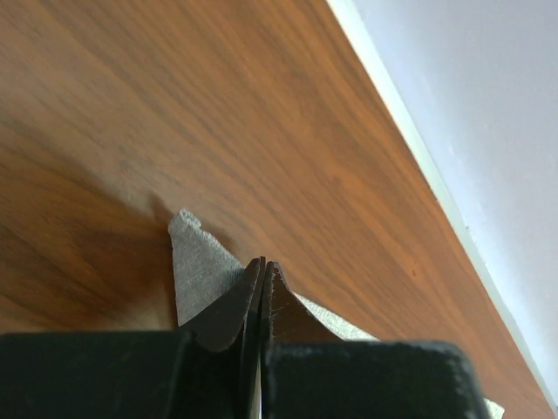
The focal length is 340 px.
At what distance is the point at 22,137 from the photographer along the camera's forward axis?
0.110 m

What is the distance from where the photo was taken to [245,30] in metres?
0.153

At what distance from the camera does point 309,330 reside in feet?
0.254

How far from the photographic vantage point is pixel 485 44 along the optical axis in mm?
193

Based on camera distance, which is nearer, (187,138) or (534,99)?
(187,138)

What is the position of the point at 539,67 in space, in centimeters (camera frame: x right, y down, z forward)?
(14.2, -8.0, 18.7)

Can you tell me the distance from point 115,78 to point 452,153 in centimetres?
25.1

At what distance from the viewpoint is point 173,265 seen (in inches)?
5.67

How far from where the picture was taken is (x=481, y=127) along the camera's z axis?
241 mm

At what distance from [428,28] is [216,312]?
0.208m

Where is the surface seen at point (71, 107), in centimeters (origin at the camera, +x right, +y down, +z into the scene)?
(-7.4, -3.6, 11.7)

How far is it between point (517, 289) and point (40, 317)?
45.8 centimetres

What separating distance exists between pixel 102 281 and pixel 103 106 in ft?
0.215

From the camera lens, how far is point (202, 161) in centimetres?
14.9

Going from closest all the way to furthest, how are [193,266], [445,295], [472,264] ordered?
[193,266] → [445,295] → [472,264]

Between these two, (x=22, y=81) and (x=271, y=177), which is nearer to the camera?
(x=22, y=81)

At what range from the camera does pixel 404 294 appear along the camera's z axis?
10.18 inches

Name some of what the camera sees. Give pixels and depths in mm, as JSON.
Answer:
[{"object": "napkin", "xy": [196, 271], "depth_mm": 139}]
